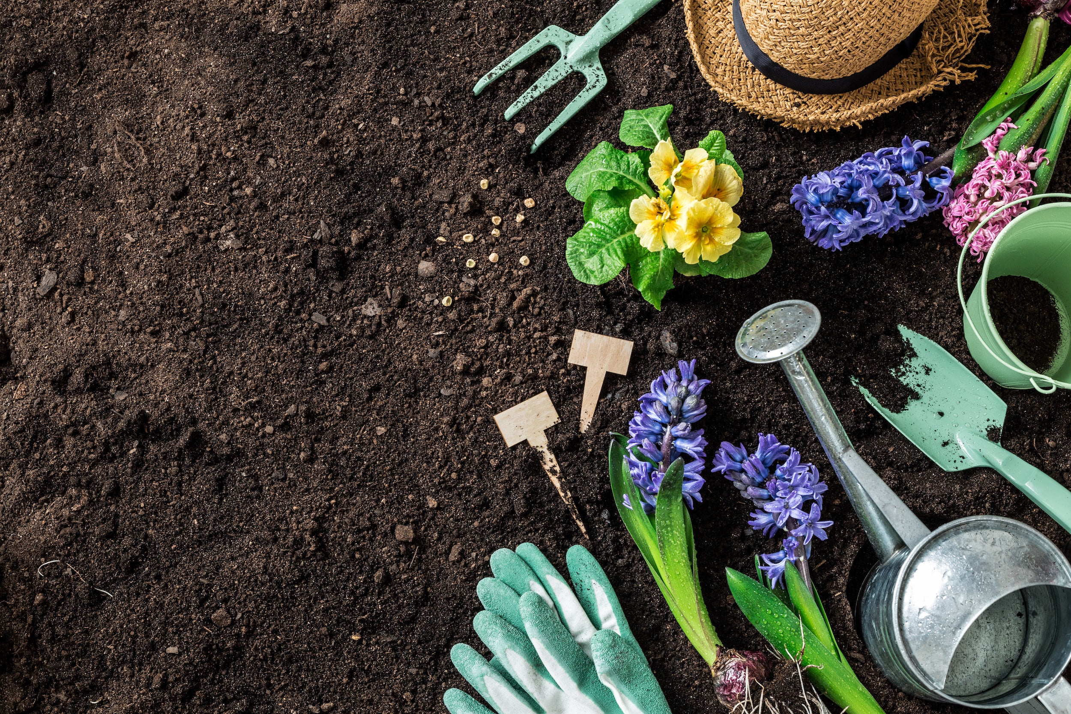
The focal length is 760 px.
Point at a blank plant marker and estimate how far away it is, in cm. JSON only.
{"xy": [536, 436], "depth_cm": 57.4}
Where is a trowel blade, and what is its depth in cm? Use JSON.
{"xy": [943, 406], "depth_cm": 54.4}
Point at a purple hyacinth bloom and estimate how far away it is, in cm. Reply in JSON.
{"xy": [871, 194], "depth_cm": 51.7}
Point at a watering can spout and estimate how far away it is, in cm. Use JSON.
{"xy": [847, 464], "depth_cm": 52.8}
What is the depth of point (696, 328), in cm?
56.8
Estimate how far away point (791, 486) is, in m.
0.52
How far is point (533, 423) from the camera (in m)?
0.57
